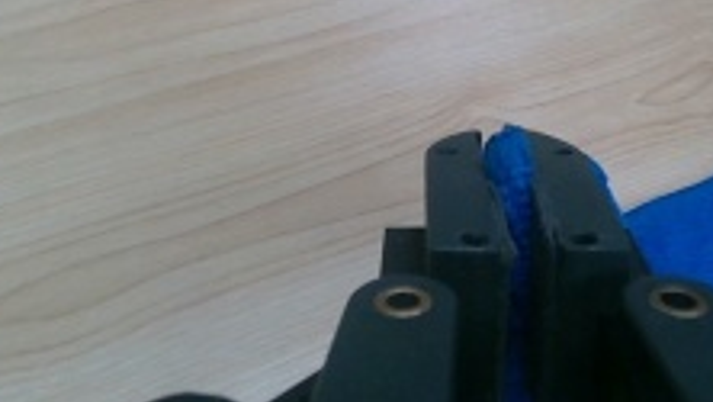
Of the pair point column 104, row 284 and point column 444, row 104, the one farther out is point column 444, row 104.
From point column 69, row 365 to point column 155, row 236 it is 3 centimeters.
From where the picture was taken, point column 101, row 152 is about 19 centimeters away.
The camera is separated from point column 155, row 236 by 18 centimeters.
Looking through the camera, point column 203, row 127 is about 20 centimeters away.
